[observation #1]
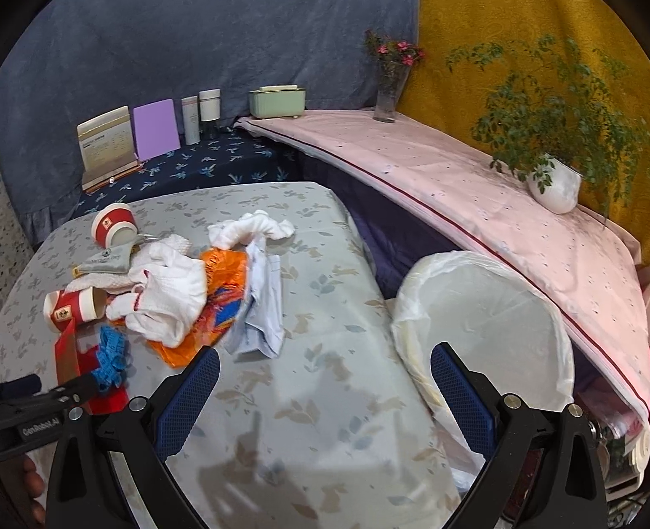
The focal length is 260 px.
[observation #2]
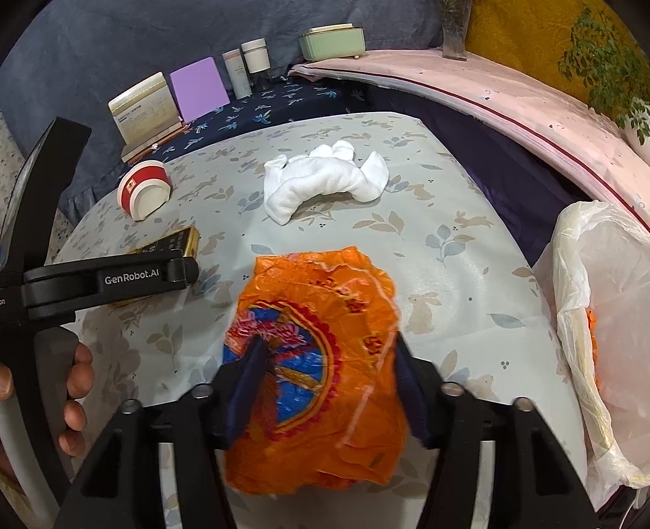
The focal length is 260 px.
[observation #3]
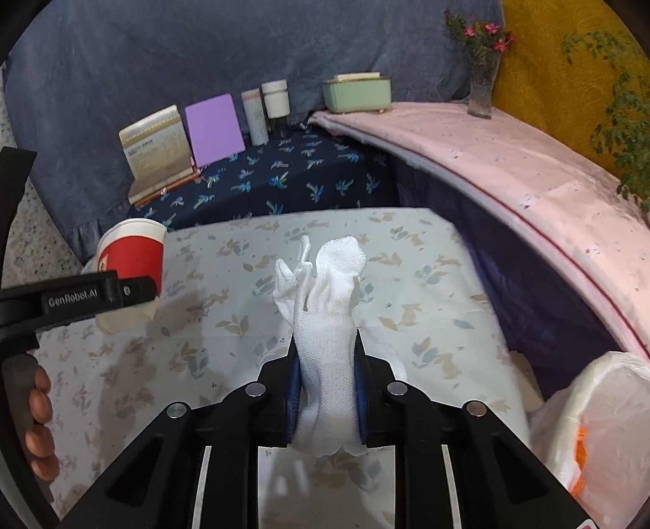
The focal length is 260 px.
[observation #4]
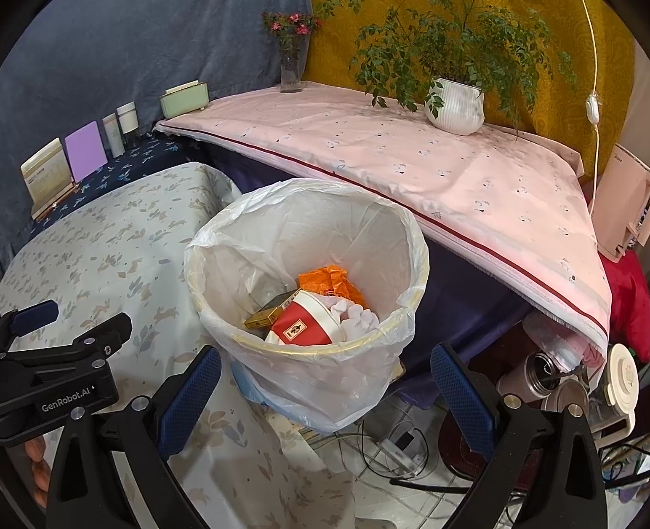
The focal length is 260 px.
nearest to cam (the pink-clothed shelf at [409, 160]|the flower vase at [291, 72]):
pink-clothed shelf
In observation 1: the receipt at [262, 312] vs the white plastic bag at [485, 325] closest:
receipt
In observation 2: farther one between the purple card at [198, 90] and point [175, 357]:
purple card at [198, 90]
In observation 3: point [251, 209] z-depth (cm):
54.8
